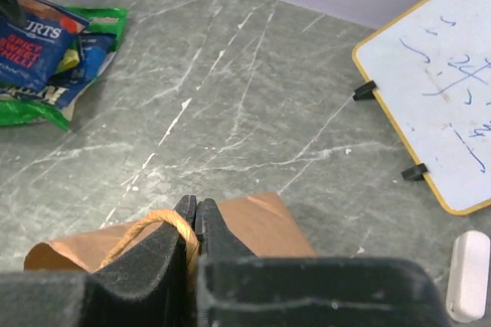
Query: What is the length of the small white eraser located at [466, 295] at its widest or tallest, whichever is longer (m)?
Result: End to end, the small white eraser located at [466, 295] spans about 0.107 metres.
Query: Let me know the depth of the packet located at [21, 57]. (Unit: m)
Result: Measured from the camera, the packet located at [21, 57] is 0.602 metres away.
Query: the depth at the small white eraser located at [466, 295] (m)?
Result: In this image, the depth of the small white eraser located at [466, 295] is roughly 0.438 metres.
